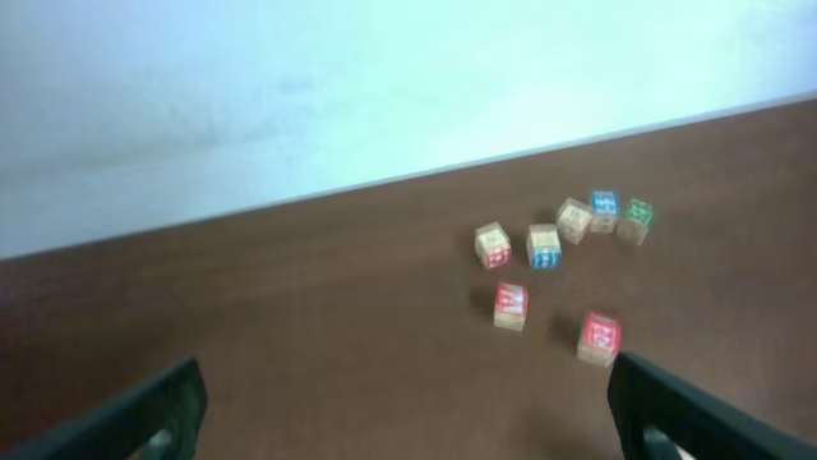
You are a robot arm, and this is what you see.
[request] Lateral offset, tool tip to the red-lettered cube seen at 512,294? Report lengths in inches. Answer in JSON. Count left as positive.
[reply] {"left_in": -4.2}
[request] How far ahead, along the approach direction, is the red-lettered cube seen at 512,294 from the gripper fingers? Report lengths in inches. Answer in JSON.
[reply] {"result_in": 11.2}
